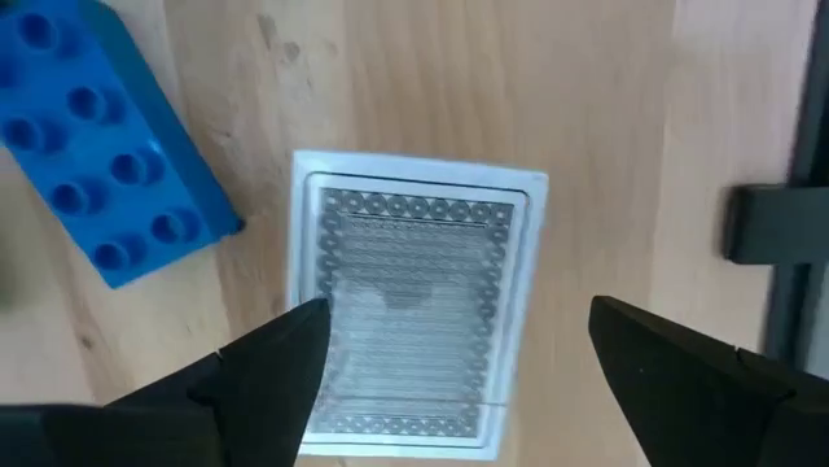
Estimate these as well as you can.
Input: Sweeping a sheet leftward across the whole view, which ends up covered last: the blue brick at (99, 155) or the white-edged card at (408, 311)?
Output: The blue brick.
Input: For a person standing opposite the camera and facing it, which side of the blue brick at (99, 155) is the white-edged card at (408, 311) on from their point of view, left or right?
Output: Left.
